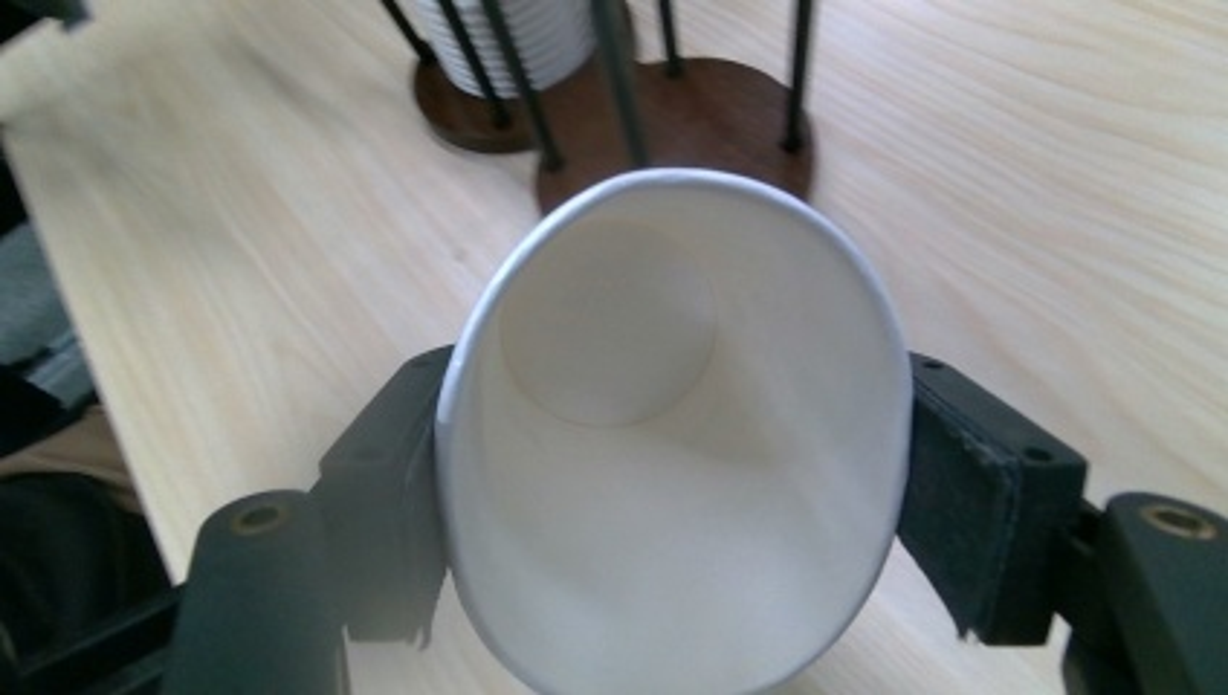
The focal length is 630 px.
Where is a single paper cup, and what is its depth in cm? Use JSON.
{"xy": [673, 435], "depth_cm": 15.0}
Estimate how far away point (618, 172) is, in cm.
24.0
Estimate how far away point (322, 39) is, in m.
0.345
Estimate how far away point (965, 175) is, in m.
0.220
